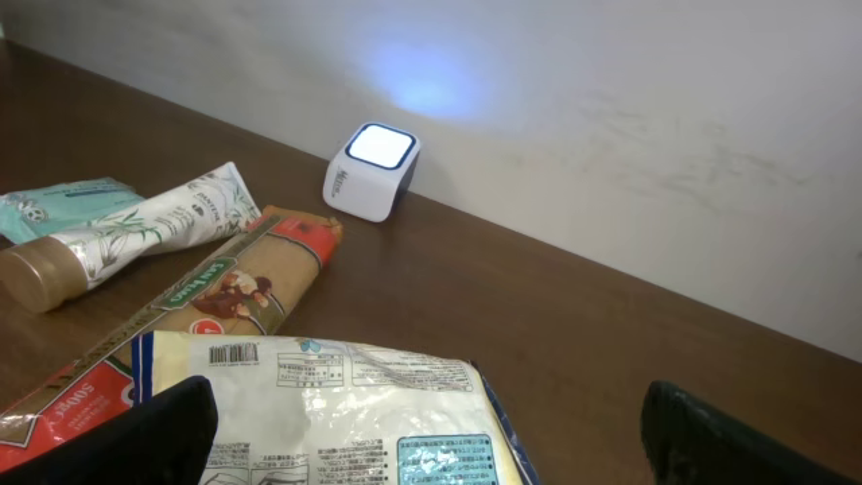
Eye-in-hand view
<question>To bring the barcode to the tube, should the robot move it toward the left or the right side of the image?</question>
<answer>left</answer>
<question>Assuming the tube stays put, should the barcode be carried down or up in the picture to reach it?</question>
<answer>up</answer>
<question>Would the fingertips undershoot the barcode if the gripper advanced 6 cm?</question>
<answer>Yep</answer>
